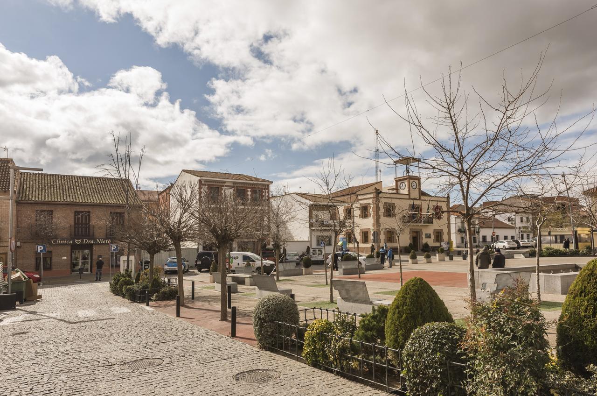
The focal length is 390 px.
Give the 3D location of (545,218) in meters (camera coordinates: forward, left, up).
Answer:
(10.70, -6.72, -0.56)

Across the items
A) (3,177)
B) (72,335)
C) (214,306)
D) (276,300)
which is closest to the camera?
(276,300)

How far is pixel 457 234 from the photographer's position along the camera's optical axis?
64.8 meters

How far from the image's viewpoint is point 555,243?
55250mm

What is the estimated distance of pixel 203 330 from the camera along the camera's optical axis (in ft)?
32.7

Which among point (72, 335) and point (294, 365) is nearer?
point (294, 365)

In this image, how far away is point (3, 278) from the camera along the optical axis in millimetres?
18297

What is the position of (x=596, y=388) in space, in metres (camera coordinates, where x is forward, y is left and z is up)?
(3.53, -2.66, -1.70)

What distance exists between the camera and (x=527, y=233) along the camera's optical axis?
64.8 meters

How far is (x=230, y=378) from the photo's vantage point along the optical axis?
626 cm

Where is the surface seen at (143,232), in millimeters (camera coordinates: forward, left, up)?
(17547, 6903, -1547)

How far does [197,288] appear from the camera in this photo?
20188mm

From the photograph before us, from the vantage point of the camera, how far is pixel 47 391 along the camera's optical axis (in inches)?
232

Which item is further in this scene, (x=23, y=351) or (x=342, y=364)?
(x=23, y=351)

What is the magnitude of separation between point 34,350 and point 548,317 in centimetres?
1143

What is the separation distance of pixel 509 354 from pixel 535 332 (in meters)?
0.31

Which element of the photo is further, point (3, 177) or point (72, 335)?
point (3, 177)

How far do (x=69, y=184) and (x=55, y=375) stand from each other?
37102mm

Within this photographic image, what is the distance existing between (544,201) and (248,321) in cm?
791

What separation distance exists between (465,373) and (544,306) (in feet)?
26.7

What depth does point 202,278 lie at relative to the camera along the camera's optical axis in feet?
87.9

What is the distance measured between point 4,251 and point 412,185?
4129 centimetres

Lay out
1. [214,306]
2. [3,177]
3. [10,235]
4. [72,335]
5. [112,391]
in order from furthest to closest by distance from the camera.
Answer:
[3,177] → [10,235] → [214,306] → [72,335] → [112,391]
